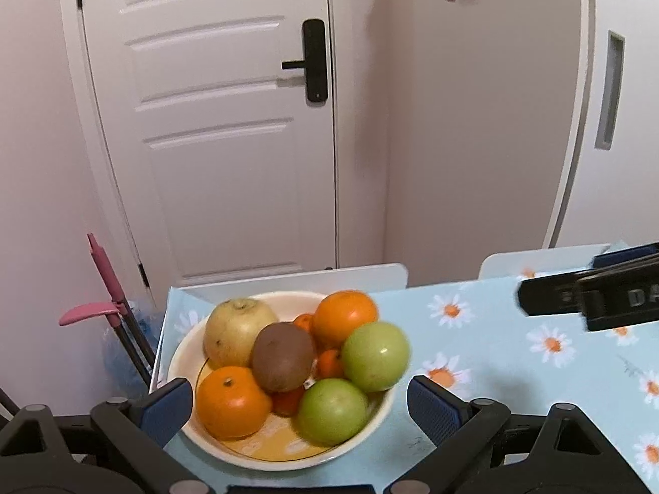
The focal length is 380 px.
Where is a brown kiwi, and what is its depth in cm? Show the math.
Location: (283, 355)
Opposite edges: (250, 357), (316, 357)
Span in the image = 316 − 250 = 66 px
True span ≈ 5.1 cm
Depth = focal length × true span ÷ span in the image = 380 × 5.1 ÷ 66 = 29.4 cm
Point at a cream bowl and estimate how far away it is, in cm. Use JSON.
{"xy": [261, 448], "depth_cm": 28.7}
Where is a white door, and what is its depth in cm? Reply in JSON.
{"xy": [224, 140], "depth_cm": 111.5}
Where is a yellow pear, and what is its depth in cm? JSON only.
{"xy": [236, 331], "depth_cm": 31.7}
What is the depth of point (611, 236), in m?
0.537
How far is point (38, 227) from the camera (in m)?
0.778
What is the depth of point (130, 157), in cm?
109.6
